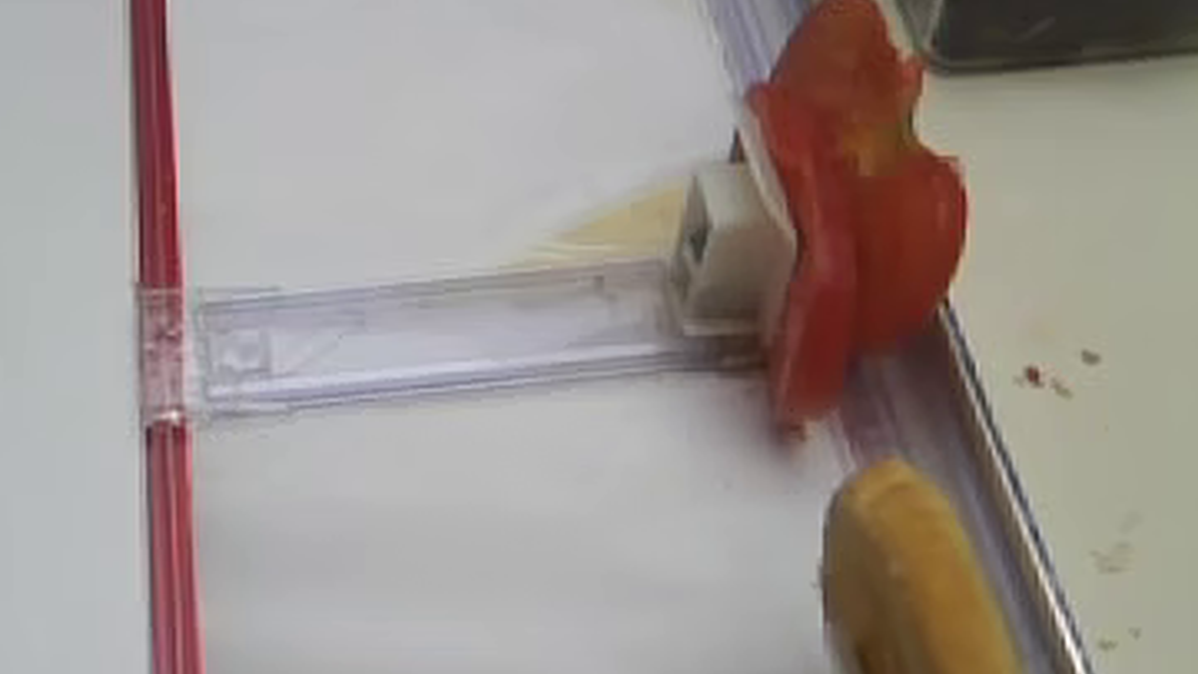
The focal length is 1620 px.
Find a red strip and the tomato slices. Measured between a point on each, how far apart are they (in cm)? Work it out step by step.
Red strip: at (160, 416), depth ≈ 39.5 cm
Tomato slices: at (854, 200), depth ≈ 36.5 cm
Gap across the image ≈ 16.6 cm
Depth gap = 39.5 − 36.5 = 3.0 cm
Distance = √(gap across the image² + depth gap²) = √(16.6² + 3.0²) = 16.9 cm
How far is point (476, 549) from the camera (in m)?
0.37
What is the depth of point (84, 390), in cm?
40.0
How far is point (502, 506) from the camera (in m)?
0.38
